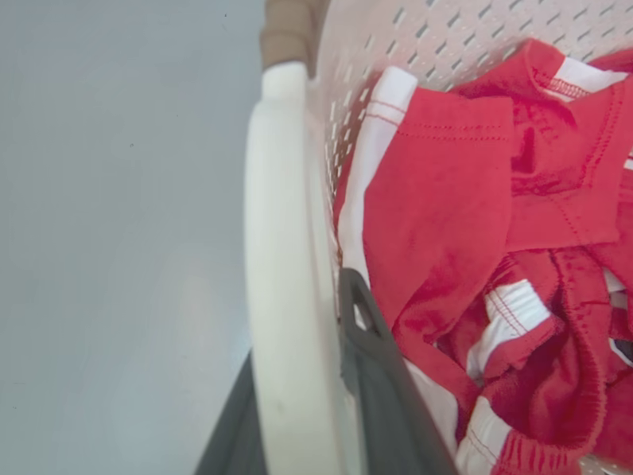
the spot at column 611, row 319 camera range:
17.4 cm
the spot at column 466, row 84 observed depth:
17.5 cm
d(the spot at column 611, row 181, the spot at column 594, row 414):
10.2 cm
